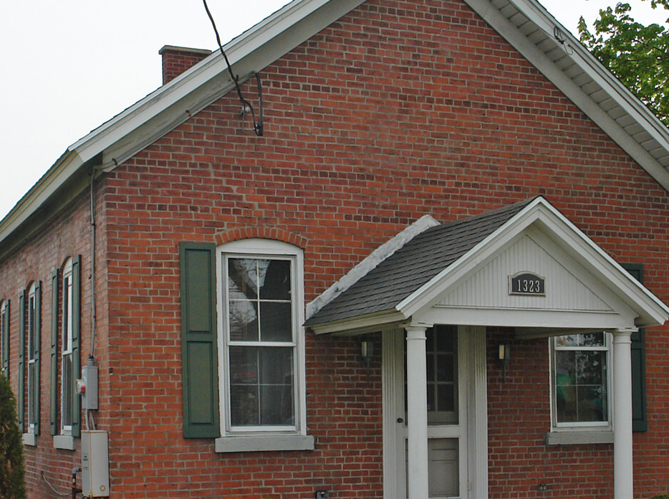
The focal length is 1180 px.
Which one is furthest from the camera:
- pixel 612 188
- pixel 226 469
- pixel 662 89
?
pixel 662 89

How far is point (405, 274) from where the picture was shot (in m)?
11.8

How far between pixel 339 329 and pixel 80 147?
3.14m

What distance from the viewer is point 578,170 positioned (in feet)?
46.7

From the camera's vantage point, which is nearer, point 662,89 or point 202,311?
point 202,311

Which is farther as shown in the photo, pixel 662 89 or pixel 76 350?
pixel 662 89

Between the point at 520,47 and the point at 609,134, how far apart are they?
62.2 inches

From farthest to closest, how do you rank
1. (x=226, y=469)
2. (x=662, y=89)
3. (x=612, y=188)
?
1. (x=662, y=89)
2. (x=612, y=188)
3. (x=226, y=469)

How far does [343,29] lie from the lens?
13.1 meters

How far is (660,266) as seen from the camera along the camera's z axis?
572 inches

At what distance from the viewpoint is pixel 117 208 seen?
11.9 m

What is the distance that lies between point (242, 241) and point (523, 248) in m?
2.98

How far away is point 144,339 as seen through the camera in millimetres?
11928

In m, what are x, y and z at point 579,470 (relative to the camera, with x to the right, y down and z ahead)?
(2.86, 2.57, 13.77)

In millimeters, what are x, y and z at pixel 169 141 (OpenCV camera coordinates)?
(-1694, -1112, 12187)

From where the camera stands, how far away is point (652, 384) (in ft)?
46.8

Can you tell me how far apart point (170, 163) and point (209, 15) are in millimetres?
2219

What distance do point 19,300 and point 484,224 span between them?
9.19 m

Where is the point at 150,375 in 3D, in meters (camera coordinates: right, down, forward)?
(-1.82, 1.25, 11.91)

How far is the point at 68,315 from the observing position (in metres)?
14.3

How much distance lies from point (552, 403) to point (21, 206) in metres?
7.23

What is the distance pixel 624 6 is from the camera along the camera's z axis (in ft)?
58.4

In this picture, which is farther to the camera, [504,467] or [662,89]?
[662,89]
